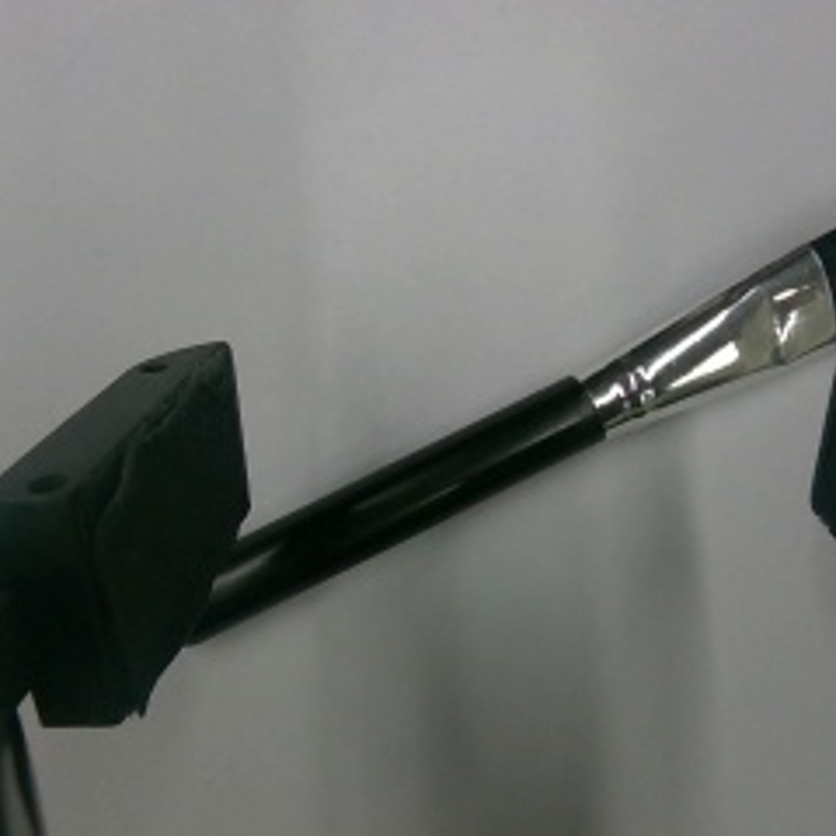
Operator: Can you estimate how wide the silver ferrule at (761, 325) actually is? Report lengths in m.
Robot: The width across the silver ferrule at (761, 325) works out to 0.015 meters.
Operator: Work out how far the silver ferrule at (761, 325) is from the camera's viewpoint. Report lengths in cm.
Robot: The silver ferrule at (761, 325) sits 12.5 centimeters from the camera.
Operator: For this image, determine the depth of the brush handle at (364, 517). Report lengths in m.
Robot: Looking through the camera, the brush handle at (364, 517) is about 0.117 meters away.
